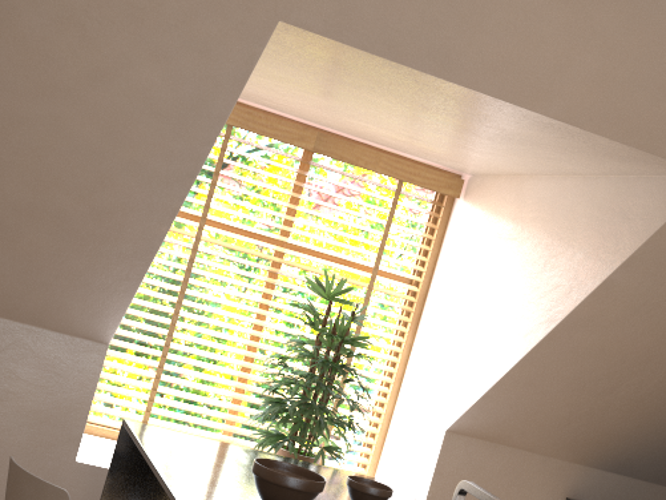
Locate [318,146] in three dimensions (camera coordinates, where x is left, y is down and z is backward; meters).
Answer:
(0.06, -0.45, -5.22)

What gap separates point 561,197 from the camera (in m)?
4.55

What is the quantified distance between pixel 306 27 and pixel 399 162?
214 cm

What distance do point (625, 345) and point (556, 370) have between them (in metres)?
0.29

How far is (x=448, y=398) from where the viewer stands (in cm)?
498

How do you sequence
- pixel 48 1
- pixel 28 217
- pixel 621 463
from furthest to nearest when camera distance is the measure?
pixel 621 463
pixel 28 217
pixel 48 1

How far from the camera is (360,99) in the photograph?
4.15 metres

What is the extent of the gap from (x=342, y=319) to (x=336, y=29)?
1.84 meters

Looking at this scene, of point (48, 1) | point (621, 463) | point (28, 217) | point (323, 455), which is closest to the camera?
point (48, 1)

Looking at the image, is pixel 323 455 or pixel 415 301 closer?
pixel 323 455

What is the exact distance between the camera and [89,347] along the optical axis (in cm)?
446

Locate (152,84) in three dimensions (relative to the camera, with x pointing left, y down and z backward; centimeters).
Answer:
(52, -48, -342)

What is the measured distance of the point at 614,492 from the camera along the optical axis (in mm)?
5180

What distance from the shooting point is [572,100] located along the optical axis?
3.43 metres

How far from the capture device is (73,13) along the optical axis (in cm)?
322

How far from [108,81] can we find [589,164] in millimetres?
1716

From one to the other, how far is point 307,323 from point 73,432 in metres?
1.05

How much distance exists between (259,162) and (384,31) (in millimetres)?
2123

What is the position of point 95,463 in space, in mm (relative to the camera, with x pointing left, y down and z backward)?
(920, 825, -4529)

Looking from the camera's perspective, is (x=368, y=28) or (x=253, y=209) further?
(x=253, y=209)

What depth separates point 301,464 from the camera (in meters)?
4.01

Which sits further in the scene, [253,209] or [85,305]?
[253,209]

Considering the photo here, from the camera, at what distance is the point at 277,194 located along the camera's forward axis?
5.34 metres
